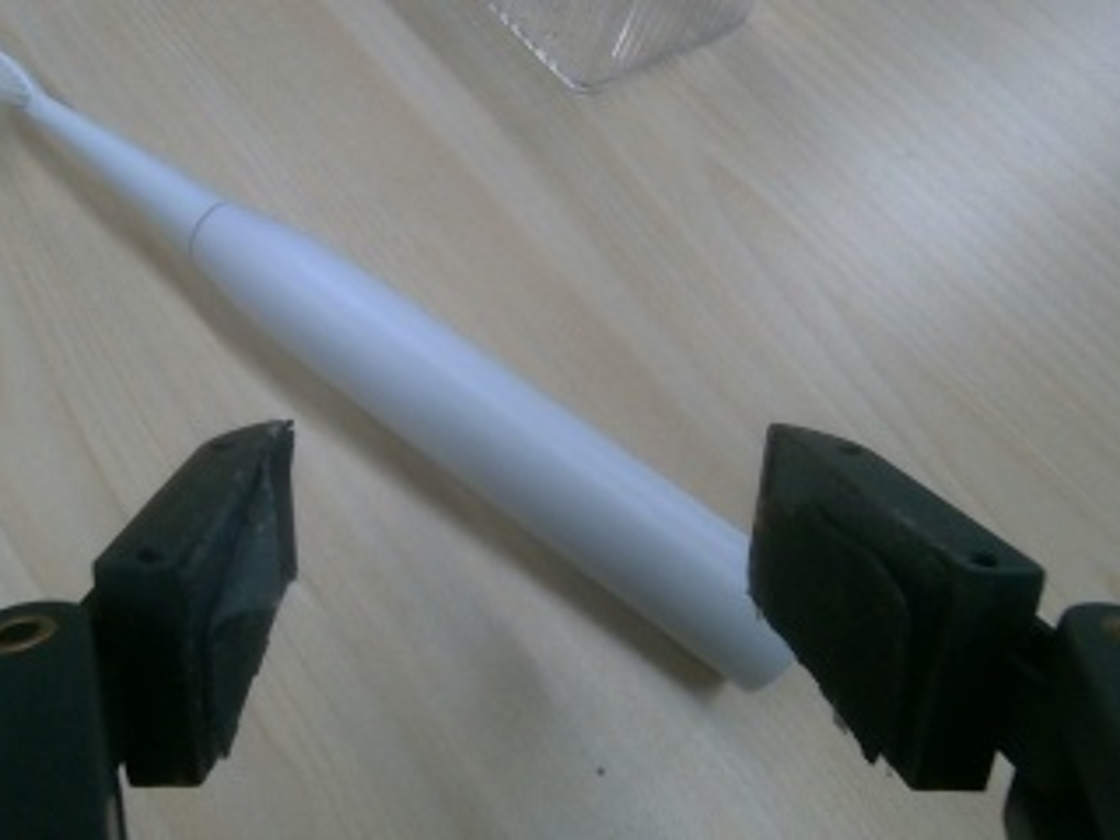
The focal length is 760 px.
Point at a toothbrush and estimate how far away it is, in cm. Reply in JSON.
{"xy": [663, 551], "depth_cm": 14.5}
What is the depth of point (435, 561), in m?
0.16
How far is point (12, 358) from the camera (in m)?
0.16
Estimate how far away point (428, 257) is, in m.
0.19
